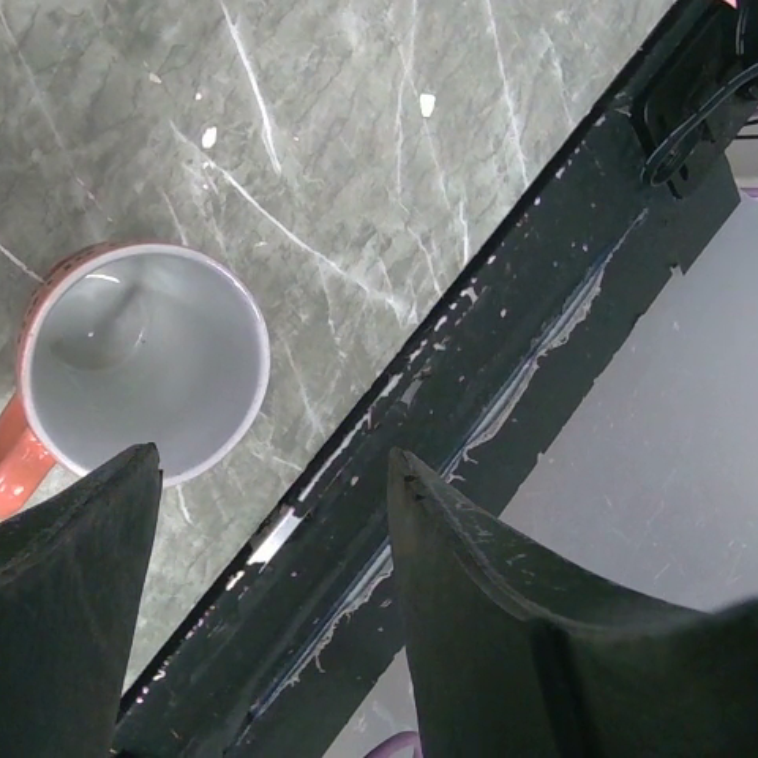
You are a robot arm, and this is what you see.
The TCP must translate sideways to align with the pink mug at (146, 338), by 5.5 cm left.
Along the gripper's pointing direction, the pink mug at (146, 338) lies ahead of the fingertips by 9.9 cm.
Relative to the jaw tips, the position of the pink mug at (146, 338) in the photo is higher.
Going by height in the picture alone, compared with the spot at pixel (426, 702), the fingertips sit higher.
